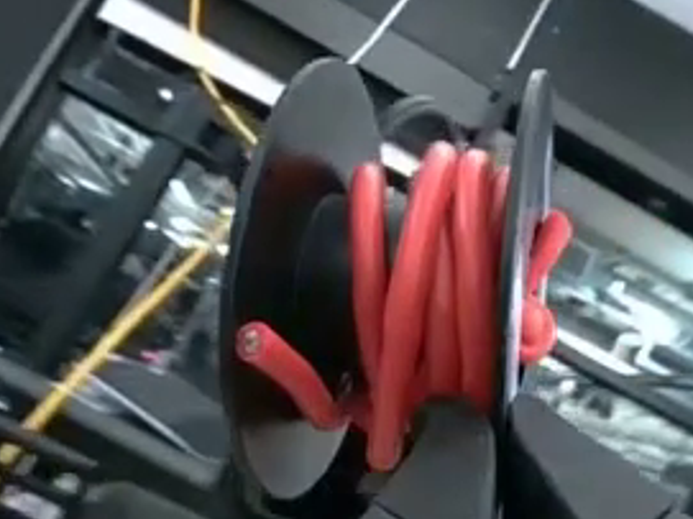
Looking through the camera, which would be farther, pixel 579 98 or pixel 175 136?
pixel 579 98

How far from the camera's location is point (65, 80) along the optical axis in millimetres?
3376

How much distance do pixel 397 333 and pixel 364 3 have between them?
3416 millimetres

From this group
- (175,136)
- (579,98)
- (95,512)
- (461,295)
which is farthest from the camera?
(579,98)

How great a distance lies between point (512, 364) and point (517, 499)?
0.02 meters

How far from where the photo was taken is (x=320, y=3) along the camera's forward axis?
3.33 meters

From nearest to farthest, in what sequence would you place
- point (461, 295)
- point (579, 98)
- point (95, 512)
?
1. point (461, 295)
2. point (95, 512)
3. point (579, 98)

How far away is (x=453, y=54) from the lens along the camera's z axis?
338.7 cm

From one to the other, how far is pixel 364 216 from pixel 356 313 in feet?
0.05

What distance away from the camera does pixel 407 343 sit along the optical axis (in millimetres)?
108

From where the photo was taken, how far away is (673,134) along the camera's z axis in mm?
3353

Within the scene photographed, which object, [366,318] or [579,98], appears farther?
[579,98]

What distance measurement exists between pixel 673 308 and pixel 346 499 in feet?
11.64

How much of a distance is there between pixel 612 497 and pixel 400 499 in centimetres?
1.9

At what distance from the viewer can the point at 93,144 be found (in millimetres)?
3383

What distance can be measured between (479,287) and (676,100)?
3.60 meters

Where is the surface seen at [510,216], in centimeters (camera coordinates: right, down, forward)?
(2.0, -0.5, 10.1)

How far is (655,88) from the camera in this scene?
3375 mm

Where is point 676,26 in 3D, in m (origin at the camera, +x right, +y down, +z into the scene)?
(1.387, -0.975, 3.409)

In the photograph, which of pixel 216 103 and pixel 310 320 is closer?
pixel 310 320

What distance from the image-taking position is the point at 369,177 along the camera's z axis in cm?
12.2

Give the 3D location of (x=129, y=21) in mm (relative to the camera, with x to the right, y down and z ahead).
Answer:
(-847, -933, 3346)

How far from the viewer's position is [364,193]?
4.74 inches
